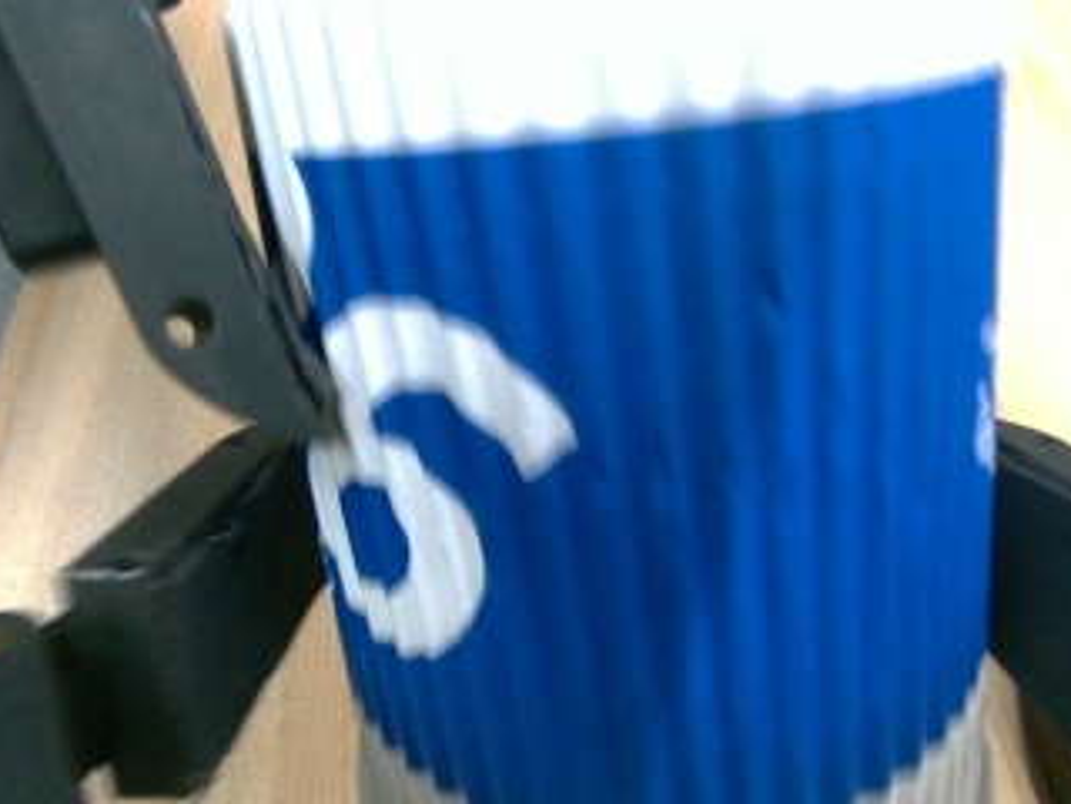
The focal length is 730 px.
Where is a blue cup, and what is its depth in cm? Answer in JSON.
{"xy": [661, 440], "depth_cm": 5.0}
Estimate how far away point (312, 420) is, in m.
0.062
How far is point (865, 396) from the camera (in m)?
0.052
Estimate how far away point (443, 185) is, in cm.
4.8
